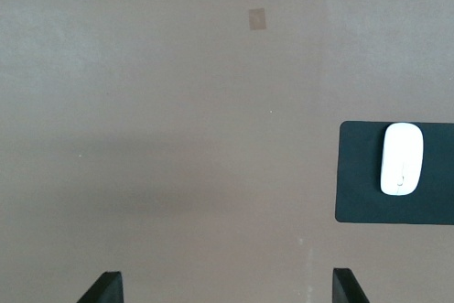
sideways and up-down gripper shift to the white mouse:
Right 23.9cm and up 3.5cm.
the white mouse depth (from camera):
53.0cm.
